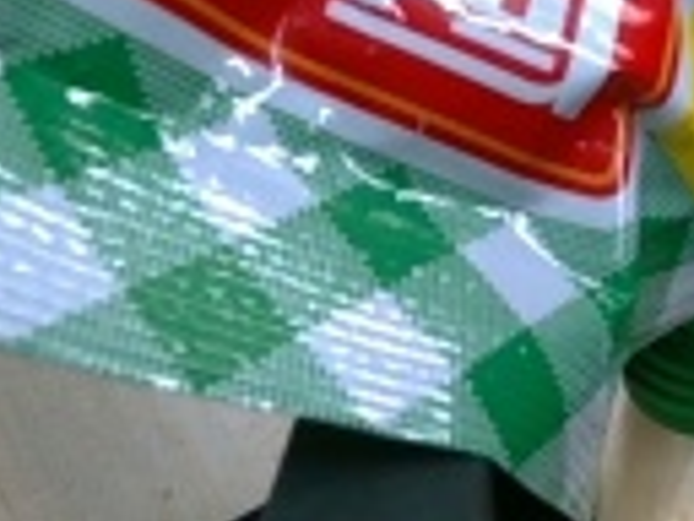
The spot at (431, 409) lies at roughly 0.069 metres from the camera.
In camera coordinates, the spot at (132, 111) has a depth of 0.065 metres.
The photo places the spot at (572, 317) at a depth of 0.074 metres.
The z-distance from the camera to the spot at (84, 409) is 0.210 metres.
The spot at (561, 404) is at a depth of 0.074 metres.
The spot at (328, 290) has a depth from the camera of 0.068 metres.
